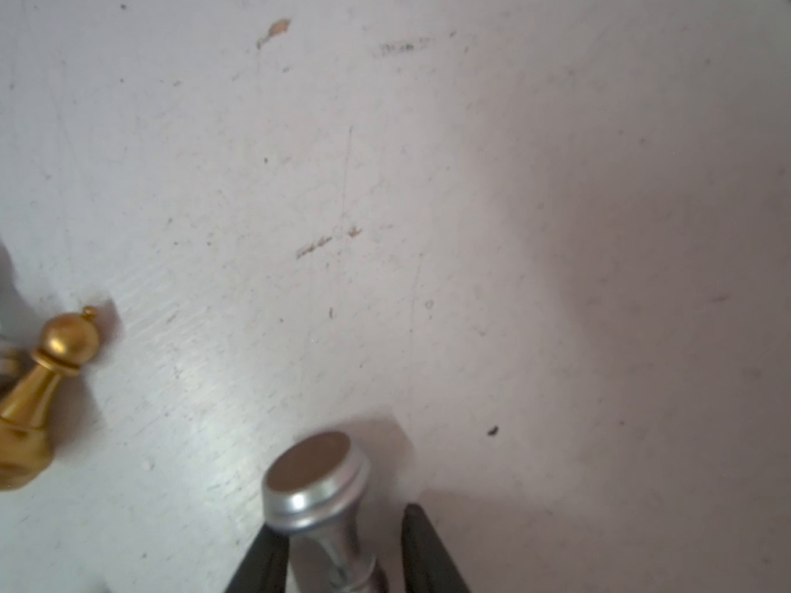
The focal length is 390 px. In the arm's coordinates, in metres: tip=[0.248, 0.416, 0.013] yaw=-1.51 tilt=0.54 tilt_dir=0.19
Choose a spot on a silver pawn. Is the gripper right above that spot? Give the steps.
Silver pawn: at (322, 494)
Spot straight below the gripper: (350, 527)
Offset right in the picture ≈ -0.005 m
Offset up in the picture ≈ 0.012 m
Picture right, in the arm's axes = (cos(yaw), sin(yaw)) = (cos(-1.51), sin(-1.51)) = (0.061, -0.998)
Picture up, in the arm's axes = (-sin(yaw), cos(yaw)) = (0.998, 0.061)
Move = offset right × picture right + offset up × picture up = -0.005 × (0.061, -0.998) + 0.012 × (0.998, 0.061) = (0.012, 0.006) m
New position = tip + move = (0.248, 0.416) + (0.012, 0.006) = (0.260, 0.422) m
Distance to move = √(0.012² + 0.006²) = 0.013 m
Lined up (within 0.02 m)? 0.013 < 0.02, so yes
